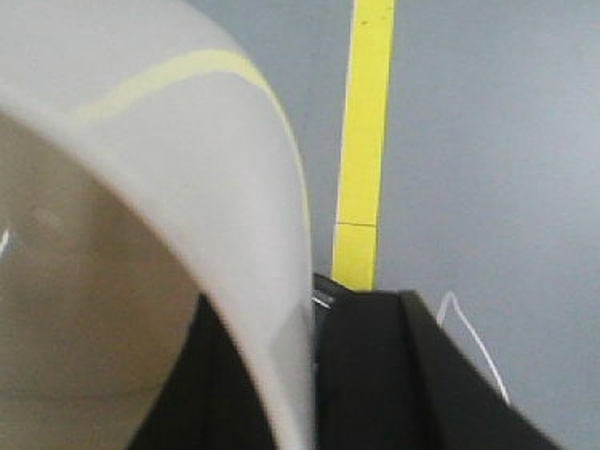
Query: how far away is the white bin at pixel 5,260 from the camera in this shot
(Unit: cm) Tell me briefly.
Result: Somewhere near 19.7 centimetres.
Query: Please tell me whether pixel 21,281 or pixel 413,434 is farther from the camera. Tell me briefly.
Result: I think pixel 21,281.
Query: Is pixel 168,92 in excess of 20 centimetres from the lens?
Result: no
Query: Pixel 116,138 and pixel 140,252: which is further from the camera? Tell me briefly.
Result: Pixel 140,252.
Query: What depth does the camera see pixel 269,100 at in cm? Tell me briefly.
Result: It's 17.1 centimetres away.
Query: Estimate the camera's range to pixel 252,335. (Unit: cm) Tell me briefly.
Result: Roughly 9.1 centimetres from the viewpoint.
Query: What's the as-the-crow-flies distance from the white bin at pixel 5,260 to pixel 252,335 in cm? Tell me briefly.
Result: Best guess: 12.5 centimetres.
